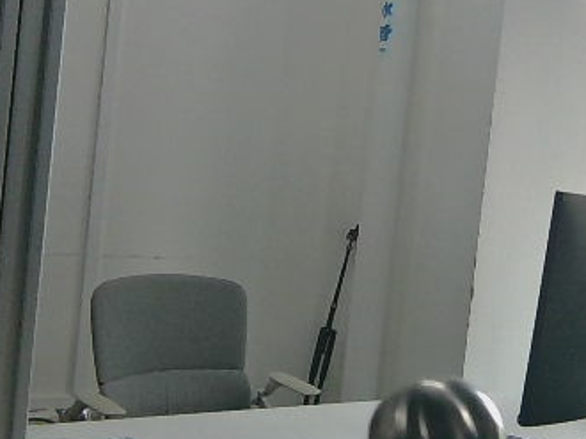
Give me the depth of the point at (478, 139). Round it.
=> approximately 97 inches
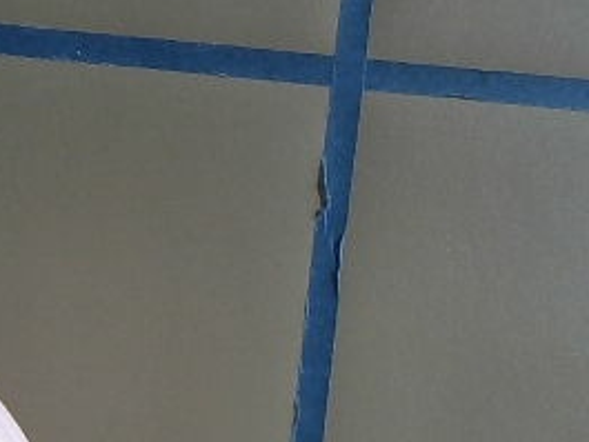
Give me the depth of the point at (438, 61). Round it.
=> approximately 13 inches
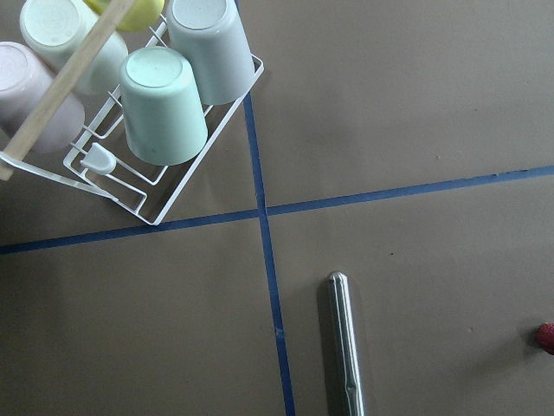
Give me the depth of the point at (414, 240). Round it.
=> approximately 18 inches
